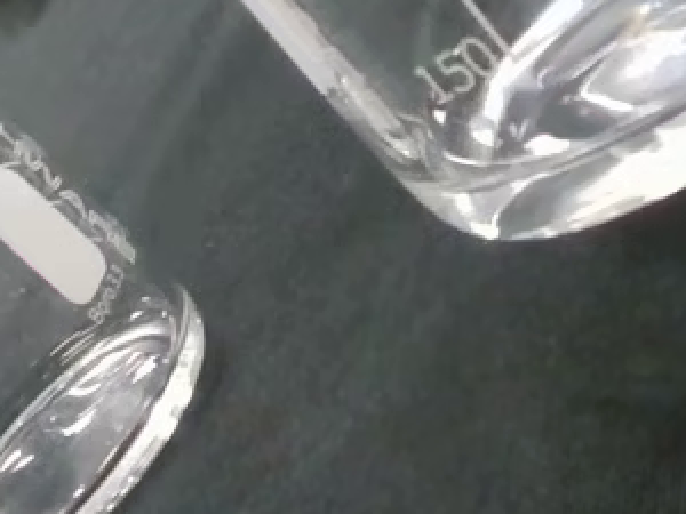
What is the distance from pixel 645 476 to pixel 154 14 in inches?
12.04

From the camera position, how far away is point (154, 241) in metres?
0.265

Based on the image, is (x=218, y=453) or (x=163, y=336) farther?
(x=163, y=336)

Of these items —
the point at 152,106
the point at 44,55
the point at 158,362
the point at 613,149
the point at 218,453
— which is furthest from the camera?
the point at 44,55

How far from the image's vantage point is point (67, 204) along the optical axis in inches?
7.83

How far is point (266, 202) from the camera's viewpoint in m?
0.237

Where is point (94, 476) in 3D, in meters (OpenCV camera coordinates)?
(-0.035, 0.031, 0.195)

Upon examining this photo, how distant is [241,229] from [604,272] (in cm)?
9.8

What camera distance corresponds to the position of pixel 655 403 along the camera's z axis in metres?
0.128

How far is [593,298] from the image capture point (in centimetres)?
14.7

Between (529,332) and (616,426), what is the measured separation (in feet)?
0.077

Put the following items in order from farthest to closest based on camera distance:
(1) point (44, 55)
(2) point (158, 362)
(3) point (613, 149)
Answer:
(1) point (44, 55) > (2) point (158, 362) > (3) point (613, 149)

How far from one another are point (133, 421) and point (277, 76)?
0.349ft

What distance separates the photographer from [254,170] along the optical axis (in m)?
0.253

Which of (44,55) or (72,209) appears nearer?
(72,209)

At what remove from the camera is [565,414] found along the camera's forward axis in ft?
0.445

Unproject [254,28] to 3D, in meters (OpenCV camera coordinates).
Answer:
(-0.020, -0.051, 0.320)

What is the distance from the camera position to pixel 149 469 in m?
0.194

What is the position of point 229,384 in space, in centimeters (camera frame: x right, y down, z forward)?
(-1.6, 1.8, 19.5)

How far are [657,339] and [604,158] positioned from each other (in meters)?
0.019

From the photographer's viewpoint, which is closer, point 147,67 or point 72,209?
point 72,209

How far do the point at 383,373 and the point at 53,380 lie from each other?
5.4 centimetres

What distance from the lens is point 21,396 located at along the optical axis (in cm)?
19.5
